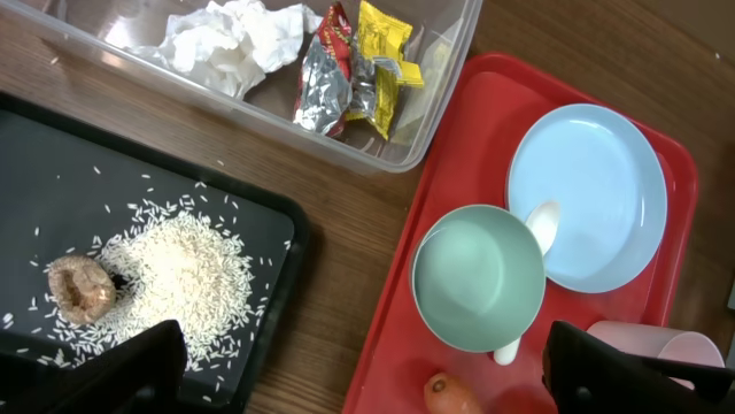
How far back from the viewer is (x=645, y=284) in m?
0.395

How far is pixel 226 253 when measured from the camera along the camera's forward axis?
11.99 inches

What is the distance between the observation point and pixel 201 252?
0.300 m

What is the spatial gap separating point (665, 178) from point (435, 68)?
314 mm

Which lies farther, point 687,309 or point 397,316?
point 687,309

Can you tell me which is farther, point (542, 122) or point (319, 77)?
point (542, 122)

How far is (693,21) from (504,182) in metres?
0.326

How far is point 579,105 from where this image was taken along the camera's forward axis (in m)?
0.370

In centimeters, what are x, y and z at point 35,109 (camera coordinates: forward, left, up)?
(27.2, 24.6, 7.2)

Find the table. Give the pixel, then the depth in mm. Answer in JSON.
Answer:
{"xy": [343, 219], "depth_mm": 332}

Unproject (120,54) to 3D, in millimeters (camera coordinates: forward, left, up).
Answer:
(219, 147, 91)

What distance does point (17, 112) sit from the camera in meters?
0.277

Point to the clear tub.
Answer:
[442, 69]

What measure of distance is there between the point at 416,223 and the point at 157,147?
228 mm

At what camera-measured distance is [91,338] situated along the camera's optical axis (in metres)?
0.280

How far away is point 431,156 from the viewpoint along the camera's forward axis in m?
0.348

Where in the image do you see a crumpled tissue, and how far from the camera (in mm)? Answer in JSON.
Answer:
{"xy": [240, 28], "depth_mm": 267}

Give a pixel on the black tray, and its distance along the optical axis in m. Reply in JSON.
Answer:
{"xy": [46, 150], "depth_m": 0.282}

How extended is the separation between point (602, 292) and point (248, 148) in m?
0.377

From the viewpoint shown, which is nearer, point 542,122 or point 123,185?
point 123,185

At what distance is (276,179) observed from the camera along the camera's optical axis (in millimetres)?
321
